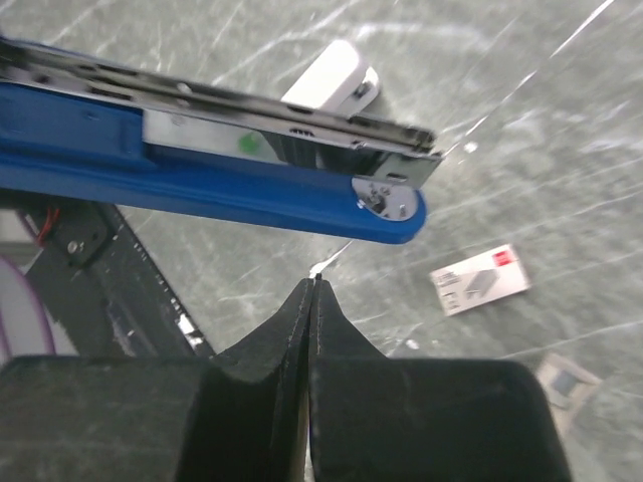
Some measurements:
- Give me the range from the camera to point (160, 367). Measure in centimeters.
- 3.4cm
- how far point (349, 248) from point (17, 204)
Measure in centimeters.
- 31.6cm
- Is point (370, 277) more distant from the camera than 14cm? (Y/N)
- Y
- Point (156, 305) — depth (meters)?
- 0.348m
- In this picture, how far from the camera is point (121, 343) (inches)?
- 14.0in
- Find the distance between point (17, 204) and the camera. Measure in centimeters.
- 36.5cm
